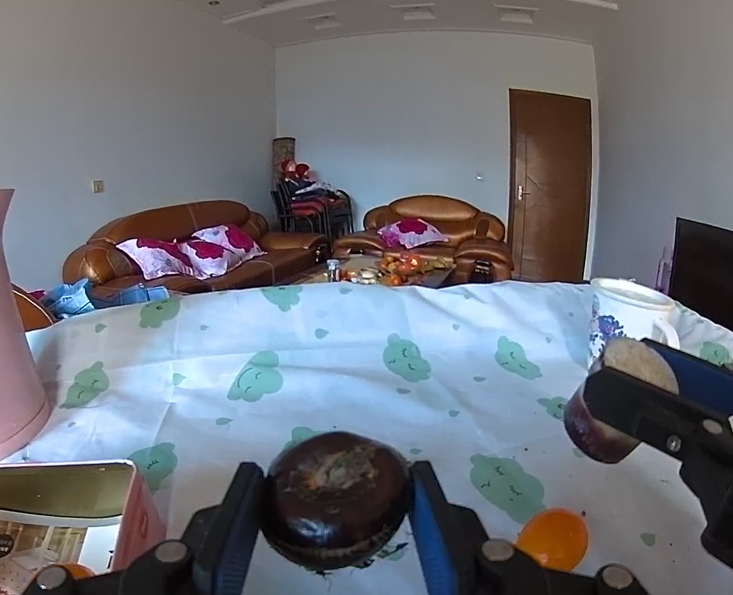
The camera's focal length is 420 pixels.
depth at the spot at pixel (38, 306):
96 centimetres
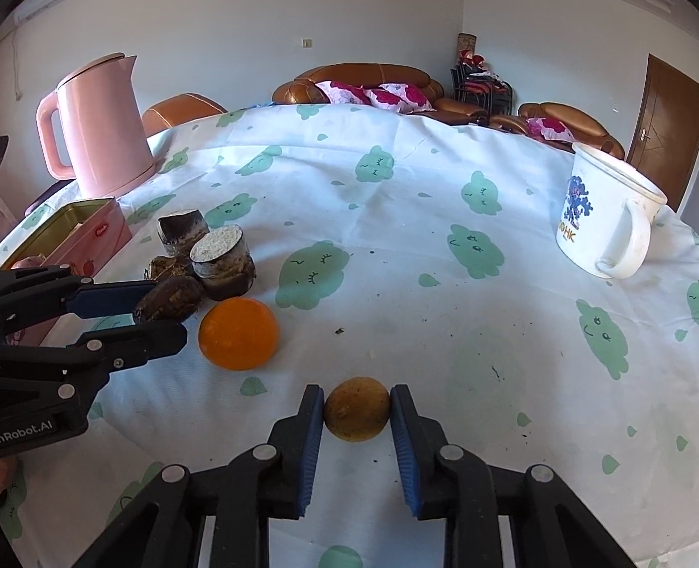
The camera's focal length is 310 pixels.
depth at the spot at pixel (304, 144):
36 centimetres
